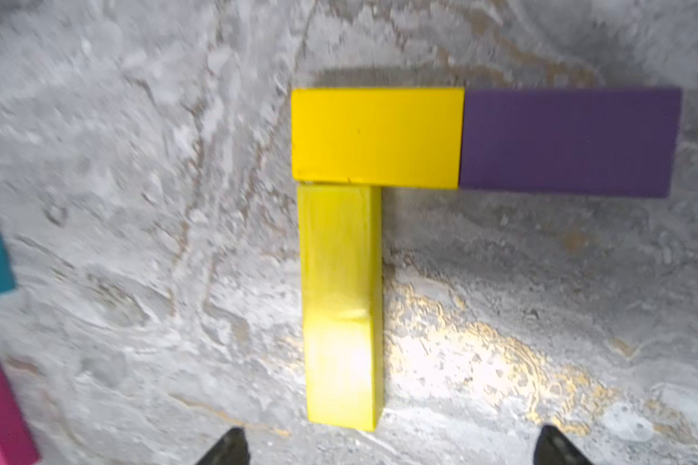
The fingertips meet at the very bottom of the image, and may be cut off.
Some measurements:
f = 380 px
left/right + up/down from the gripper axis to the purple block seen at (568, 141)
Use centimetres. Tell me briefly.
Move 5.2 cm to the right and 6.1 cm up.
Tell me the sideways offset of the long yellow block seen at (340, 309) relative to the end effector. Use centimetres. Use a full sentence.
The side-to-side move that centers the gripper on the long yellow block seen at (340, 309) is 2.2 cm to the left.
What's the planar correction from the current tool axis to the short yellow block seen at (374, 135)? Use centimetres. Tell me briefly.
It's 0.8 cm to the left and 5.9 cm up.
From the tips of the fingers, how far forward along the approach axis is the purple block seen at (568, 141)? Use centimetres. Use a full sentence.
The gripper's remaining advance to be level with the purple block seen at (568, 141) is 5.2 cm.
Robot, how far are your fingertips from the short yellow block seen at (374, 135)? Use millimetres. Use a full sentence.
Distance from the claw tips to the short yellow block seen at (374, 135) is estimated at 90 mm.
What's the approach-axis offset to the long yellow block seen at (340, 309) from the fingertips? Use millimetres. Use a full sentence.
Along where the gripper points, the separation between its tips and the long yellow block seen at (340, 309) is 54 mm.
